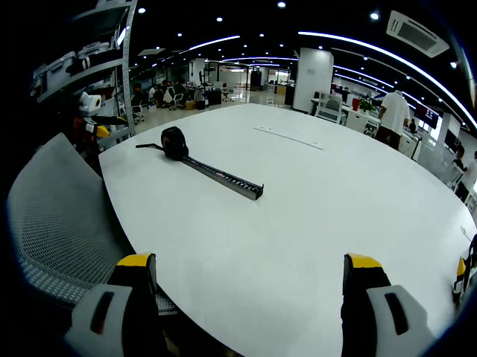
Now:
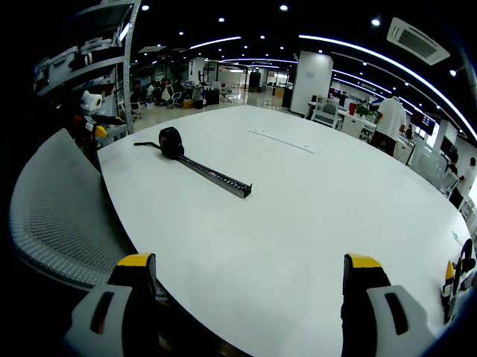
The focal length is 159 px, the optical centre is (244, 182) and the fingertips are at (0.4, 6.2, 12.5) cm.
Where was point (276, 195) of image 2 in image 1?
[288, 195]
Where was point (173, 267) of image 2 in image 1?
[176, 269]
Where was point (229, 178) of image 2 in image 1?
[239, 178]
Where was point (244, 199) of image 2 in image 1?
[255, 200]
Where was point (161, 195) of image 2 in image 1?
[165, 198]
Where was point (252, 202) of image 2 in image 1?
[262, 203]
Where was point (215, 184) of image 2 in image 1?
[223, 186]
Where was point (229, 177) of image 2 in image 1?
[238, 178]
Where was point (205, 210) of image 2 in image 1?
[213, 214]
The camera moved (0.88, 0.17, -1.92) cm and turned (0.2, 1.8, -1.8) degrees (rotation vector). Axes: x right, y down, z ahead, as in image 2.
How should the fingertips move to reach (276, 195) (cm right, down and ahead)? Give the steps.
Same point in image 1: (288, 195)
Lens distortion: small
Without the rotation = (288, 195) rotated by (-0.2, -1.8, 1.8) degrees = (282, 197)
Shift in x = 282 − 276 = 6 px, too small to triangulate
Depth ≈ 34.8 cm
Right of the camera ≈ 7.2 cm
Down from the camera ≈ 2.9 cm
Offset = (right, down, depth) − fingertips = (7.2, 2.9, 34.8) − (0.4, 6.2, 12.5) = (6.8, -3.3, 22.3) cm
Would the fingertips close on that exact spot? no
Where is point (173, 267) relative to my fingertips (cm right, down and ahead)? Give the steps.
Same point in image 1: (176, 269)
Lens distortion: too large to triangulate
Depth ≈ 19.5 cm
Right of the camera ≈ -10.7 cm
Down from the camera ≈ 12.7 cm
Offset = (right, down, depth) − fingertips = (-10.7, 12.7, 19.5) − (0.4, 6.2, 12.5) = (-11.1, 6.5, 7.0) cm
Would the fingertips close on that exact spot? no
